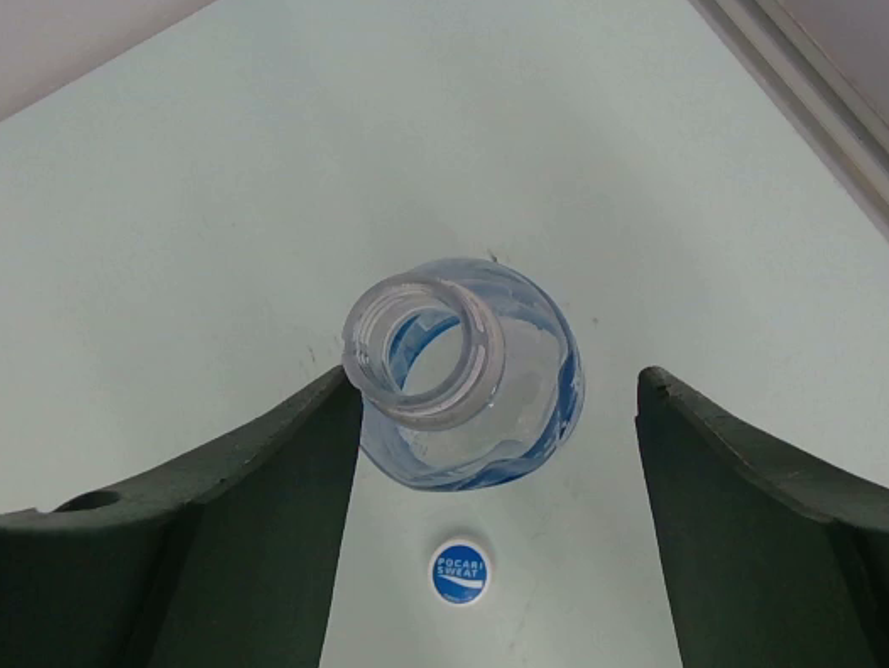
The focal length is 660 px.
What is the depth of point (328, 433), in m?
0.12
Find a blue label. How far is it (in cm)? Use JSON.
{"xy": [458, 572], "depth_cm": 29.4}
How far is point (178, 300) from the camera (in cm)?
35.7
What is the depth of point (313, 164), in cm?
37.1
